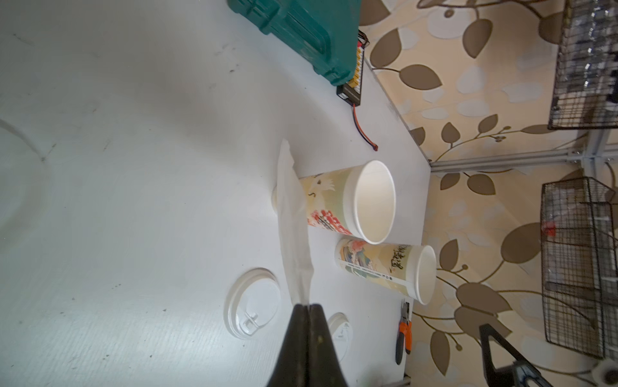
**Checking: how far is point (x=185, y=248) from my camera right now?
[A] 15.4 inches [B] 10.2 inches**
[B]

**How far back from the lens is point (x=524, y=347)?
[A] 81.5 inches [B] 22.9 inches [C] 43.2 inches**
[B]

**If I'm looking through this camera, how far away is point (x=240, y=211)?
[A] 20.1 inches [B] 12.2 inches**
[B]

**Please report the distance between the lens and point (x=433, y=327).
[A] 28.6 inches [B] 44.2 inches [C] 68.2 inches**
[A]

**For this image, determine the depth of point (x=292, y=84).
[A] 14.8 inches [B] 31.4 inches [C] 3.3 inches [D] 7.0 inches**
[A]

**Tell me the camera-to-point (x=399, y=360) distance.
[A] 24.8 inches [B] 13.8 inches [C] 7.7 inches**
[A]

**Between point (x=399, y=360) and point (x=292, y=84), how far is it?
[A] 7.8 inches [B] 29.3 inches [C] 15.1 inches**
[B]

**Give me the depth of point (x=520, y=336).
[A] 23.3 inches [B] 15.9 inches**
[A]

